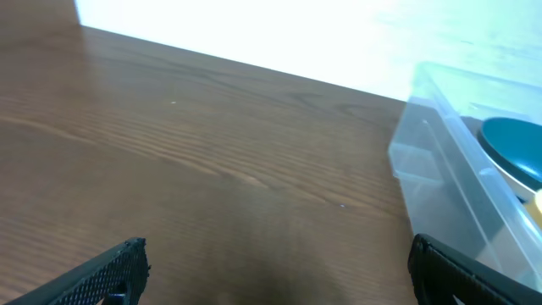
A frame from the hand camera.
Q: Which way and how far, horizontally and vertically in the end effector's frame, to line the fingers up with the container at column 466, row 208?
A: right: 15.6 centimeters; down: 6.4 centimeters
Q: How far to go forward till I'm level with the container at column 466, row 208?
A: 10.6 centimeters
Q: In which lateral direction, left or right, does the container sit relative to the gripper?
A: right
